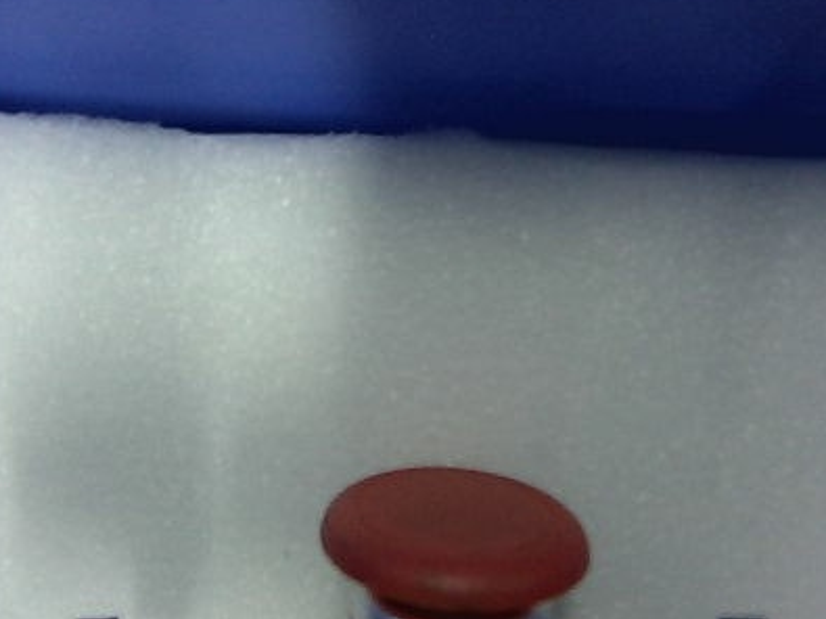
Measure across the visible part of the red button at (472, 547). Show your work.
Actual size: about 3.7 cm
Endpoints: (325, 547), (586, 547)
Size in pixels = 586 - 325 = 261 px
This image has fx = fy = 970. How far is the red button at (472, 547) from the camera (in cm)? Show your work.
Depth = focal length * actual size / size in pixels = 970 * 3.7 / 261 = 13.8 cm
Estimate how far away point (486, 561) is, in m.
0.131
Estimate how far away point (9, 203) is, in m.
0.158
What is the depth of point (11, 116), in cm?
15.6
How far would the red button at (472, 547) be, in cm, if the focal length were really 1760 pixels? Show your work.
Depth = focal length * actual size / size in pixels = 1760 * 3.7 / 261 = 25.0 cm
